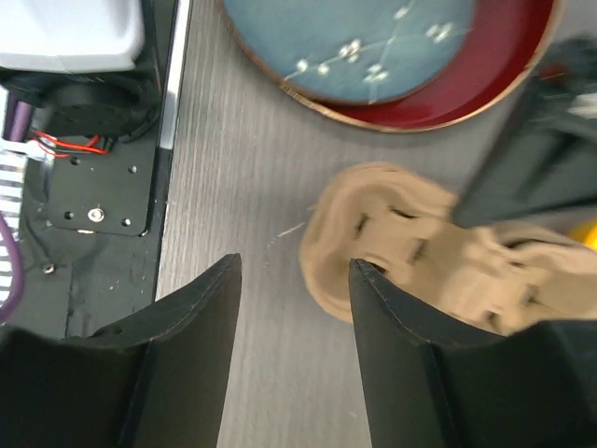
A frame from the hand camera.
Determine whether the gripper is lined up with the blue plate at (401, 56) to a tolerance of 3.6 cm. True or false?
False
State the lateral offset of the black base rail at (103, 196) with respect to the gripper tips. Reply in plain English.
Relative to the jaws, the side-to-side position of the black base rail at (103, 196) is 14.4 cm left.
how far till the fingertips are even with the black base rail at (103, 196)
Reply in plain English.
The forward offset of the black base rail at (103, 196) from the gripper's fingertips along the tool axis is 10.6 cm.
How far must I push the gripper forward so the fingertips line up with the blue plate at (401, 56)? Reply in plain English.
In the gripper's forward direction, the gap from the tips to the blue plate at (401, 56) measures 20.6 cm.
